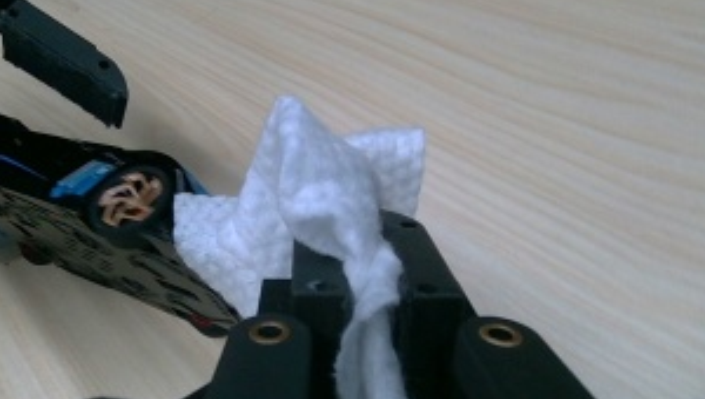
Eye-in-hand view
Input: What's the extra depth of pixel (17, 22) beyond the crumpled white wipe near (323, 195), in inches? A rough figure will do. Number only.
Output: 2
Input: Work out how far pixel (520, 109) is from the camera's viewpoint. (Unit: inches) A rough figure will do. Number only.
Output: 9
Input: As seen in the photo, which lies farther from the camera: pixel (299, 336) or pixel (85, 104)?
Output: pixel (85, 104)
